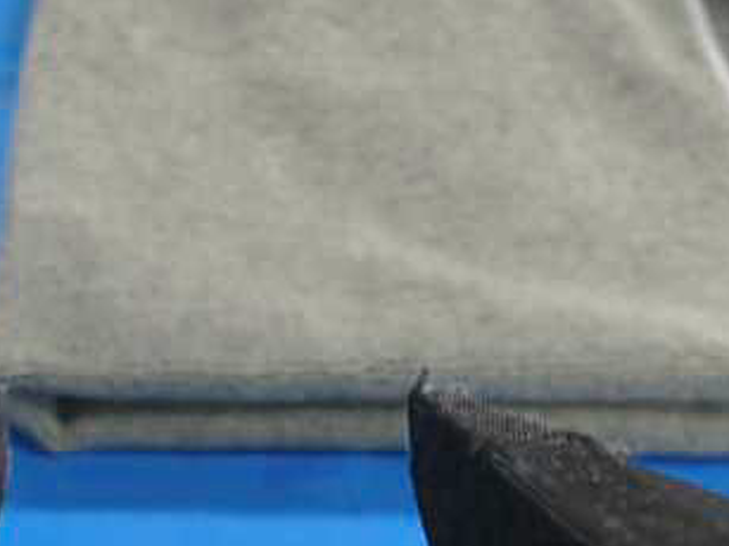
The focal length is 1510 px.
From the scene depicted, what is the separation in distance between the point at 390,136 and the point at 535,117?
46 mm

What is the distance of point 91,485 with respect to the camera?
1.225ft

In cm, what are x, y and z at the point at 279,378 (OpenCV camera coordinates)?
(-2.1, 2.6, 37.9)

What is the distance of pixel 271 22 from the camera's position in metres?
0.486

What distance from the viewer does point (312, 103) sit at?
463 millimetres

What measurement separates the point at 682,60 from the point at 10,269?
22.2 cm

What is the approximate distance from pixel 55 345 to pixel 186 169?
79mm

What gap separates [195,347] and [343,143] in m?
0.097

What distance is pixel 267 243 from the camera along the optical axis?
0.417m

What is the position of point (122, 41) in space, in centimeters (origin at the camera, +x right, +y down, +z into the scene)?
(-7.5, -7.2, 47.1)

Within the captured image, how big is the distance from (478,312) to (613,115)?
9.9 centimetres

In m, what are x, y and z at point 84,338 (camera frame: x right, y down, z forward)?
(-0.071, 0.016, 0.381)

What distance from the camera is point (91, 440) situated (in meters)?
0.380

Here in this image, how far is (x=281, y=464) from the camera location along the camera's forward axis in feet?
1.262

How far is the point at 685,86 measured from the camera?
481 mm

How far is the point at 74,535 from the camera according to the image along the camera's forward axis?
0.362 metres

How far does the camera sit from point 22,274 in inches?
15.57

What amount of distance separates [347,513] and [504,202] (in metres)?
0.112
